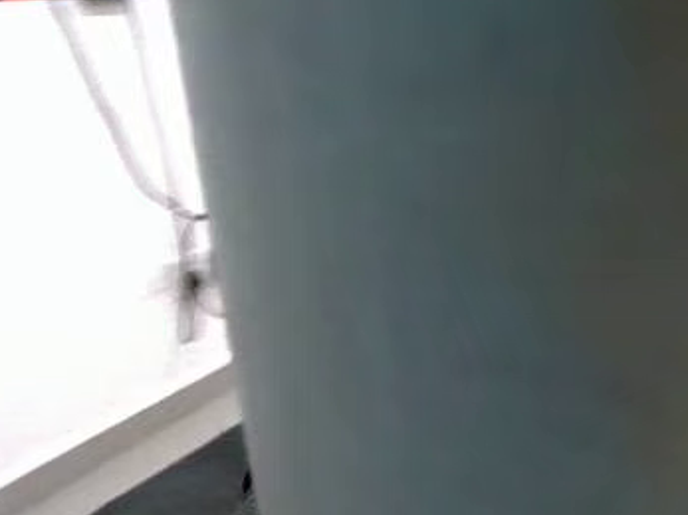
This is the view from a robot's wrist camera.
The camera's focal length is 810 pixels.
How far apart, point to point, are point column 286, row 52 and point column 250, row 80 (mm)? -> 3 millimeters.
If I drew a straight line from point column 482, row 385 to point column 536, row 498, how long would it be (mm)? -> 8 millimeters.
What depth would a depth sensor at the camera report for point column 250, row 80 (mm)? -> 47 millimeters.
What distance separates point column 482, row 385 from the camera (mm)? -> 45 millimeters.
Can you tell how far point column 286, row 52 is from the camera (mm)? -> 45 millimeters.
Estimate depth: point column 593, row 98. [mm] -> 39 millimeters.
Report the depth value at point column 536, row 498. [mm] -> 47 millimeters.
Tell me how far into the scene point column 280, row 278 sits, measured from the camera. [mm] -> 50 millimeters.
